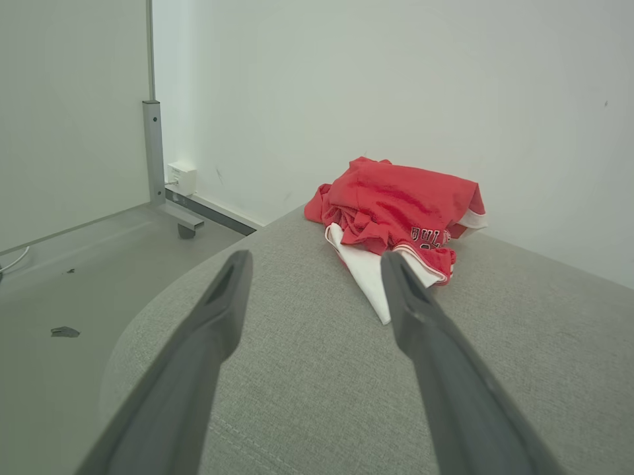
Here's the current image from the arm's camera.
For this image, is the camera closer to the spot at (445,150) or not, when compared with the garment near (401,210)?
No.
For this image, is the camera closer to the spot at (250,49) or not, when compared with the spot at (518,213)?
No.
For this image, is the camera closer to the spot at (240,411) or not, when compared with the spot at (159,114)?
Yes.
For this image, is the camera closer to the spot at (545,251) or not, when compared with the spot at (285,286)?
No.
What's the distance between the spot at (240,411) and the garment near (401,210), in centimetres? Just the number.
26.4
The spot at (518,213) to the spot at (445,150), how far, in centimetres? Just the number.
20.4
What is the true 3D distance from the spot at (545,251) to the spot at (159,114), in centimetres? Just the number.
103.8
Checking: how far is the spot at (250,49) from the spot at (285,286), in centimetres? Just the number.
75.9
